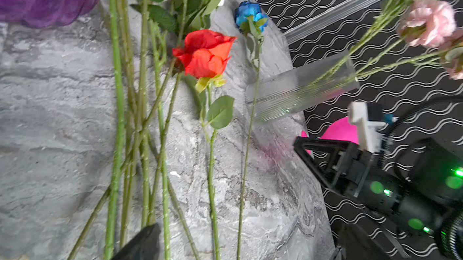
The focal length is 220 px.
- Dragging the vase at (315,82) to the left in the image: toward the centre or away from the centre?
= toward the centre
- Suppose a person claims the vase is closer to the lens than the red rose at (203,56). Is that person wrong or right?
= wrong
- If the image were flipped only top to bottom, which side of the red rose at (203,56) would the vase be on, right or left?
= right
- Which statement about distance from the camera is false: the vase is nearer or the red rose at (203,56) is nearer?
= the vase is nearer
